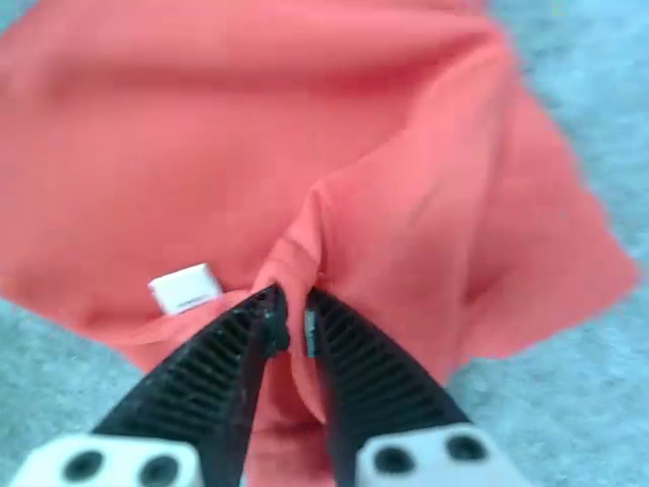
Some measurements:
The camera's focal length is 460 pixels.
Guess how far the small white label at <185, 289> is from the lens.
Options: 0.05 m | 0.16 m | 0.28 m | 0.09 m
0.16 m
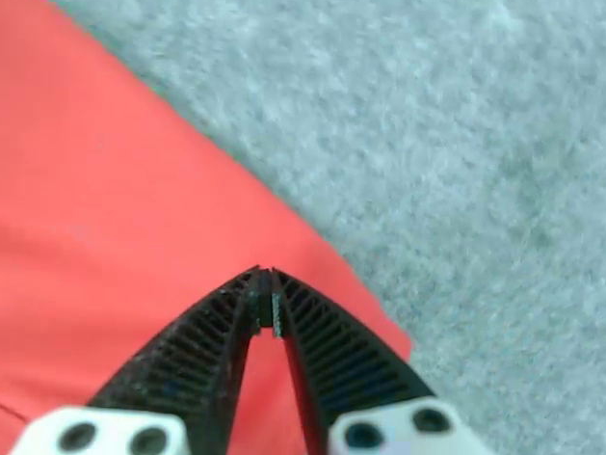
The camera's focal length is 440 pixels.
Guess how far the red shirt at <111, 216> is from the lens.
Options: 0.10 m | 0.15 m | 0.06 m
0.15 m
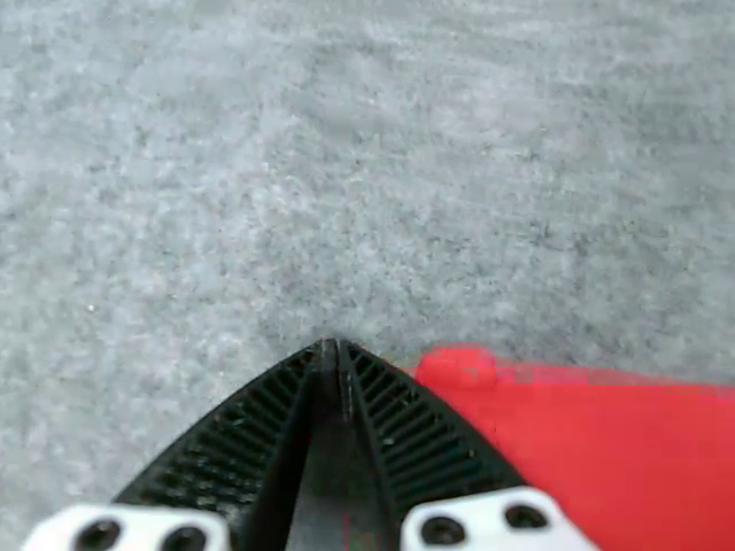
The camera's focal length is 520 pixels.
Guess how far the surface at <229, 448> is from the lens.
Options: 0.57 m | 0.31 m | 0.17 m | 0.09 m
0.09 m
